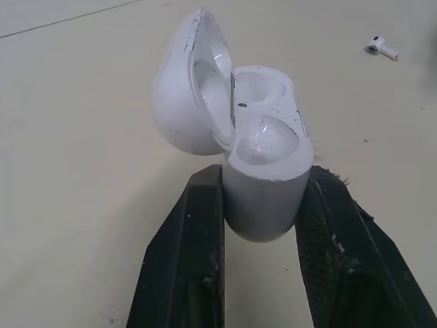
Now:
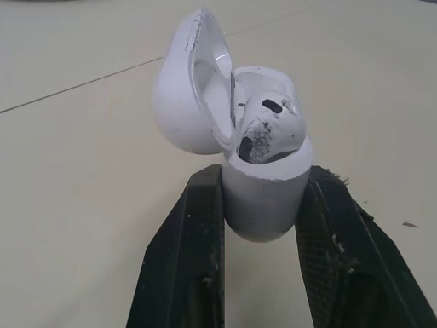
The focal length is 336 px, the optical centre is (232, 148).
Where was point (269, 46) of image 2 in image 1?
[200, 2]
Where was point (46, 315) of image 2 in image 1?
out of view
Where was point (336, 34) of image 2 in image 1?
out of view
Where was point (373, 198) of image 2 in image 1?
hidden
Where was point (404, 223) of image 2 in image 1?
hidden
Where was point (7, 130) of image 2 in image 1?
out of view
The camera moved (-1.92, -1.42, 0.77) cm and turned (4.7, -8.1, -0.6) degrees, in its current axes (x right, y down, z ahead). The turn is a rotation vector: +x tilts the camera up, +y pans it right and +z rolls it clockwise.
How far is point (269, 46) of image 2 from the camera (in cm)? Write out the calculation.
Match in image 1: (200, 2)
Lens distortion: small
With the camera's turn undone = (200, 2) rotated by (-4.7, 8.1, 0.6) degrees = (249, 34)
Parallax in x = 249 - 269 = -20 px
Pixels from centre = 249 - 232 = 17 px
Depth = (focal length × move right - pixels from centre × move ahead) / parallax = (336 × (-1.92) - 17 × 0.77) / (-20) = (-645.12 - 13.09) / (-20) = -658.21 / (-20) = 32.9 cm
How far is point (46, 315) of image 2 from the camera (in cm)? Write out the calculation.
Match in image 1: out of view, so can't triangulate
Depth ≈ 10.7 cm
